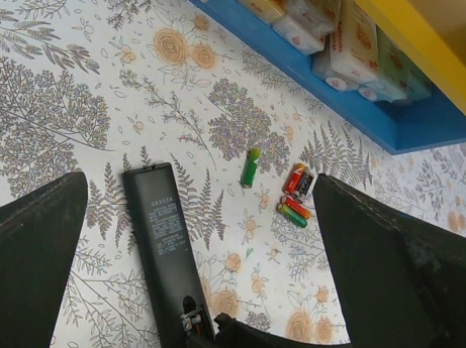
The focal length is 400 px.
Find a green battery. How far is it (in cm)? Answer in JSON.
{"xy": [249, 172], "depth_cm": 41.2}
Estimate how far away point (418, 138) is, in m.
0.58
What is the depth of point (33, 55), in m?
0.31
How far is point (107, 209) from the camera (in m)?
0.32
